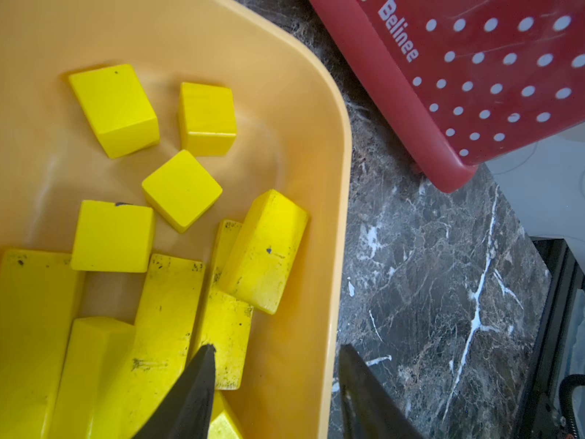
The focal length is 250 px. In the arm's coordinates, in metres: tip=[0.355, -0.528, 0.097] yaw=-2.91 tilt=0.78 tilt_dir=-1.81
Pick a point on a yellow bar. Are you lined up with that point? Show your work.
Yellow bar: pixel (12, 394)
Going straight down, the gripper lands at: (236, 328)
Error right in the picture: about -0.098 m
Error up in the picture: about -0.018 m
Picture right, in the arm's axes = (cos(yaw), sin(yaw)) = (cos(-2.91), sin(-2.91)) = (-0.973, -0.230)
Picture up, in the arm's axes = (-sin(yaw), cos(yaw)) = (0.230, -0.973)
Move = error right * picture right + error up * picture up = -0.098 * (-0.973, -0.230) + (-0.018) * (0.230, -0.973) = (0.091, 0.040) m
Target = tip + move = (0.355, -0.528) + (0.091, 0.040) = (0.446, -0.488) m
Length of the move = sqrt(0.091^2 + 0.040^2) = 0.099 m
Lined up (within 0.02 m)? 0.099 >= 0.02, so no
